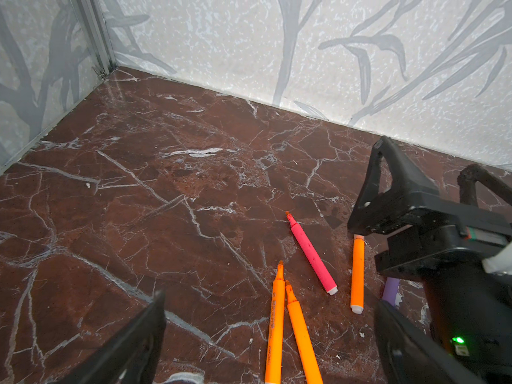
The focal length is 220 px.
How far does the purple marker pen at (391, 289) sit to either side of the jaws? (in inches) A rough figure will do. Just the number. Positive means right.
Answer: +7
How far are the fingers' ends from the red-pink marker pen at (312, 256)? (in inches) A rough figure will do. Just the number.
Answer: 8
Tell me whether the jaws would still fall short of the purple marker pen at (391, 289) once pushed 8 in along their axis.
Answer: No
